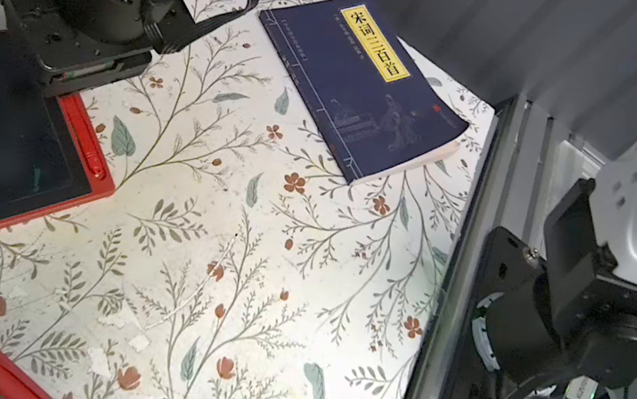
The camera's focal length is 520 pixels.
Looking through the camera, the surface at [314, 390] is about 34.1 centimeters away.
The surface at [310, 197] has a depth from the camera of 40.8 centimeters.
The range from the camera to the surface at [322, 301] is 37.2 centimeters.
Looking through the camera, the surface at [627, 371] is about 31.5 centimeters away.
